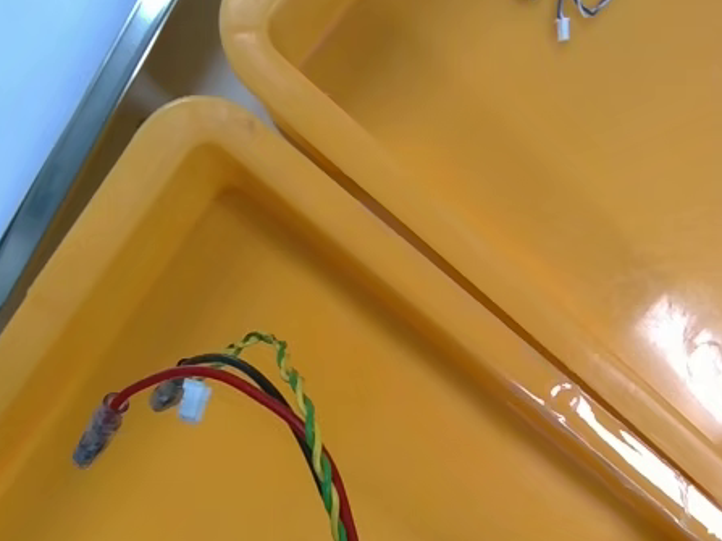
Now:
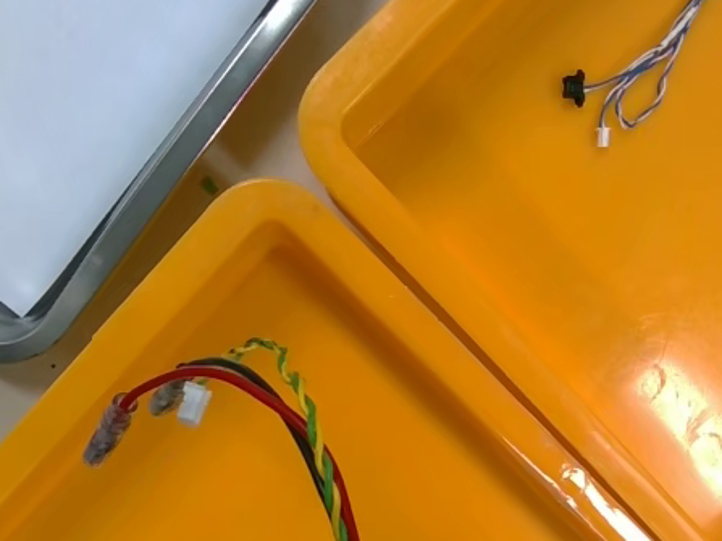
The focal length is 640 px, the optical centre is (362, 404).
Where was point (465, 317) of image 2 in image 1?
[428, 229]
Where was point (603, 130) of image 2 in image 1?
[562, 21]
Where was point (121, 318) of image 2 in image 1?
[55, 269]
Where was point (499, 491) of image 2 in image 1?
[491, 426]
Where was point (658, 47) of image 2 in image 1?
out of view
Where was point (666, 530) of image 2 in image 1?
[669, 442]
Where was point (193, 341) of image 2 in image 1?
[147, 298]
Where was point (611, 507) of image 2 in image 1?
[611, 427]
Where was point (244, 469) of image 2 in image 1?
[219, 429]
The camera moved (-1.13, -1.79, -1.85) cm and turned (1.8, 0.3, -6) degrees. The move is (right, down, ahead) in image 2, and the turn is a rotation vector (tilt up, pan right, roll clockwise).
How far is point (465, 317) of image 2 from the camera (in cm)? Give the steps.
Match in image 1: (428, 229)
Lens distortion: small
Corrected for the turn = (428, 229) rotated by (-1.8, -0.3, 6) degrees = (441, 258)
Disparity in y = 258 − 317 = -59 px
Pixels from centre = 258 − 404 = -146 px
Depth = (focal length × move down − pixels from centre × move ahead) / disparity = (640 × (-1.79) − (-146) × (-1.85)) / (-59) = (-1145.6 − 270.1) / (-59) = -1415.7 / (-59) = 24.0 cm
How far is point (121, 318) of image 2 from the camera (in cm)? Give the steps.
Match in image 1: (55, 269)
Lens distortion: small
Corrected for the turn = (55, 269) rotated by (-1.8, -0.3, 6) degrees = (68, 258)
Disparity in y = 258 − 318 = -60 px
Pixels from centre = 258 − 404 = -146 px
Depth = (focal length × move down − pixels from centre × move ahead) / disparity = (640 × (-1.79) − (-146) × (-1.85)) / (-60) = (-1145.6 − 270.1) / (-60) = -1415.7 / (-60) = 23.6 cm
